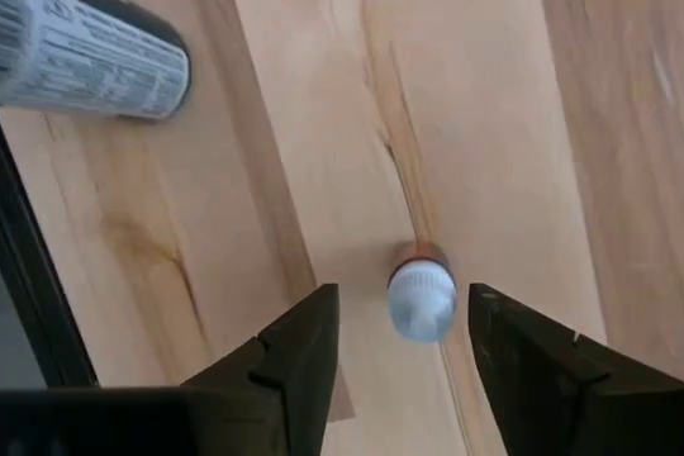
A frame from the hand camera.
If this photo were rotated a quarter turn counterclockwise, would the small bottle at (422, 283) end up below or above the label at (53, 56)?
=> above
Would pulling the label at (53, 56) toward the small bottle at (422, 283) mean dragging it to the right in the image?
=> yes
